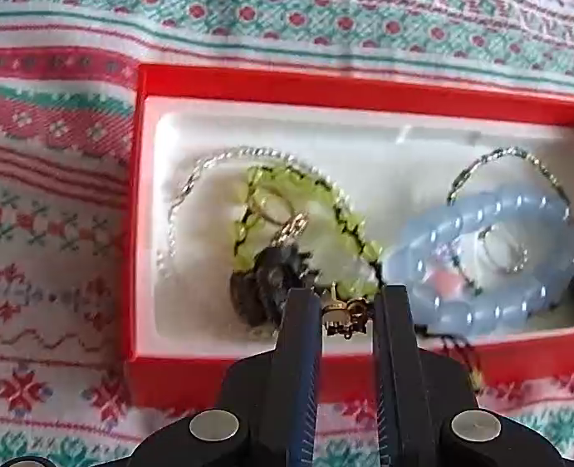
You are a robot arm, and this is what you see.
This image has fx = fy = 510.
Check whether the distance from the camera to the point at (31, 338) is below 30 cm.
Yes.

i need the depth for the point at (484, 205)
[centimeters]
19.9 cm.

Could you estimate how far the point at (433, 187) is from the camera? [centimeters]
20.7 cm.

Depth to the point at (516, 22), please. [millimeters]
290 mm.

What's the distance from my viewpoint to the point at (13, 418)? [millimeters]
166 mm.

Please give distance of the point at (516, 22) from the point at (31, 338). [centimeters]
27.1 cm.

